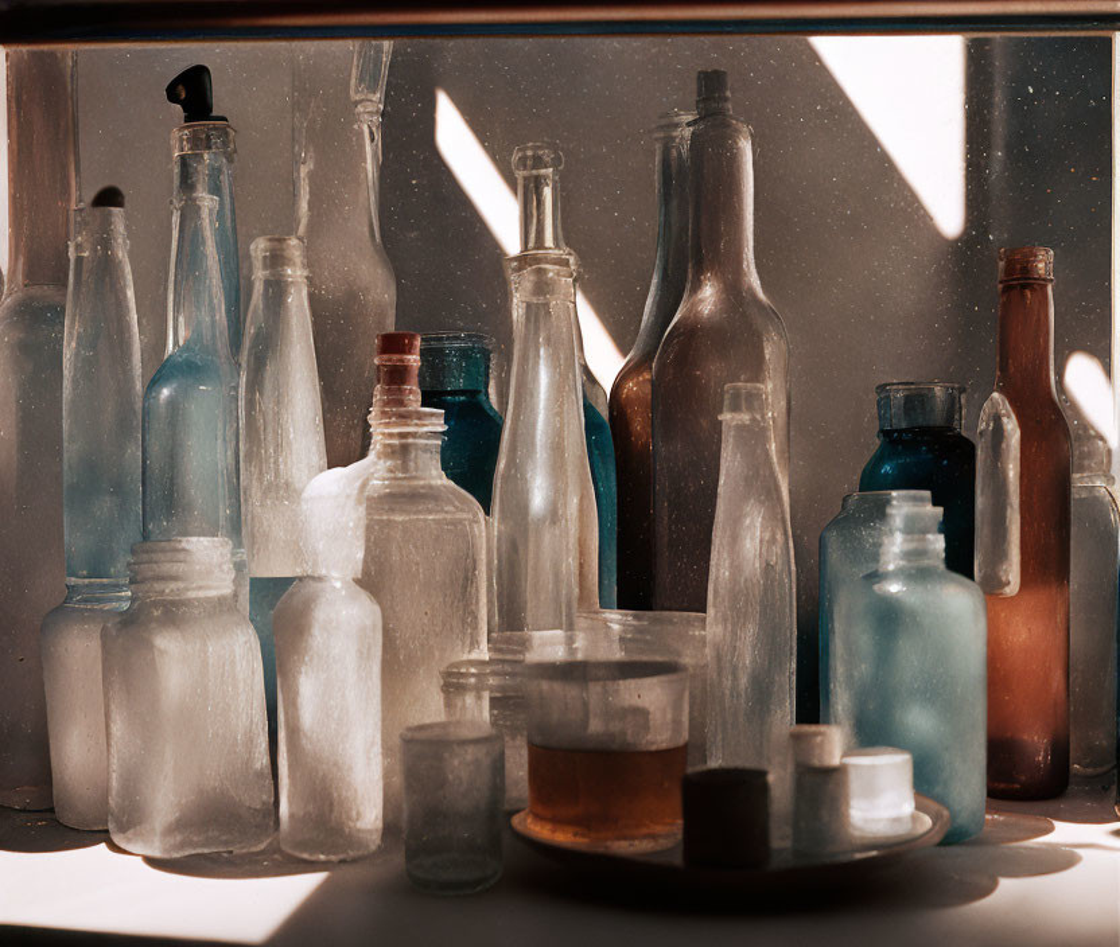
Operator: What's the distance to the round metal tray from the camera position?
Robot: 61.4 cm
Operator: camera to the light blue bottle at 195,401 distance pls
Robot: 76.5 cm
Operator: Tell me how far into the scene the small glass jar at 185,709 sits, measured from the camera.
Robot: 69.0 cm
Operator: What is the distance between the camera and the amber glass bottle at 1041,545?
Robot: 79.8 cm
